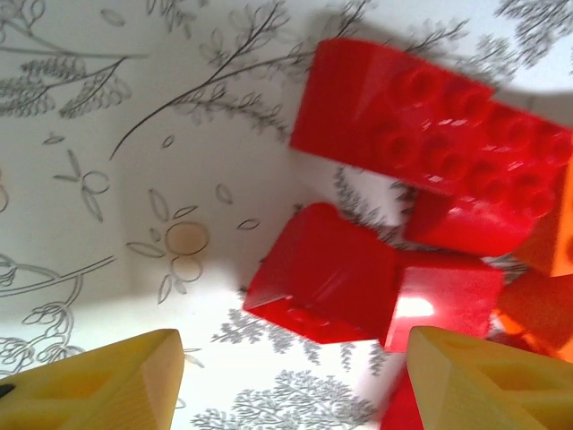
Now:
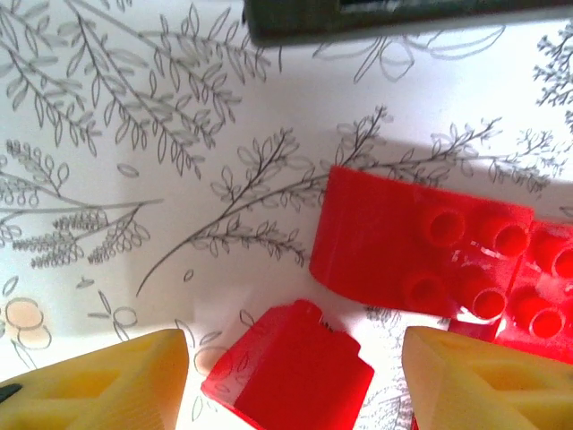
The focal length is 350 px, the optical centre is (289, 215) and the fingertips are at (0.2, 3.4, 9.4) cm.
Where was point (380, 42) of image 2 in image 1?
out of view
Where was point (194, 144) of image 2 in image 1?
[186, 0]
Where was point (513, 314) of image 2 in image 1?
[469, 182]
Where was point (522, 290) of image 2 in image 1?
[478, 159]
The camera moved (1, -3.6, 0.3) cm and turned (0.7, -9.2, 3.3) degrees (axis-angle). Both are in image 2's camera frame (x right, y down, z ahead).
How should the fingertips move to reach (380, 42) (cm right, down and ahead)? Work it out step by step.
Same point in image 1: out of view, so can't triangulate
Depth ~ 9.0 cm
Right of the camera = (x - centre x) * depth / focal length = (380 - 289) * 9.0 / 350 = 2.3 cm
Down from the camera = (y - centre y) * depth / focal length = (42 - 215) * 9.0 / 350 = -4.4 cm
From the fingertips = (right, down, depth) - fingertips = (2.3, -4.4, 9.0) - (0.2, 3.4, 9.4) = (2.1, -7.8, -0.4) cm
Is that point where the fingertips would close? no
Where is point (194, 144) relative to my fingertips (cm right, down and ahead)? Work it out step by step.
Same point in image 1: (186, 0)
Lens distortion: small
Corrected for the turn = (186, 0) rotated by (-0.7, 9.2, -3.3) degrees = (234, 18)
Shift in y = 18 - 144 = -126 px
Pixels from centre = 18 - 215 = -197 px
Depth = (focal length * move down - pixels from centre * move ahead) / shift = (350 * (-3.6) - (-197) * 0.3) / (-126) = (-1260 - (-59.1)) / (-126) = -1200.9 / (-126) = 9.5 cm
Right of the camera = (x - centre x) * depth / focal length = (194 - 289) * 9.5 / 350 = -2.6 cm
Down from the camera = (y - centre y) * depth / focal length = (144 - 215) * 9.5 / 350 = -1.9 cm
From the fingertips = (right, down, depth) - fingertips = (-2.6, -1.9, 9.5) - (0.2, 3.4, 9.4) = (-2.8, -5.3, 0.1) cm
Is that point where the fingertips would close? no
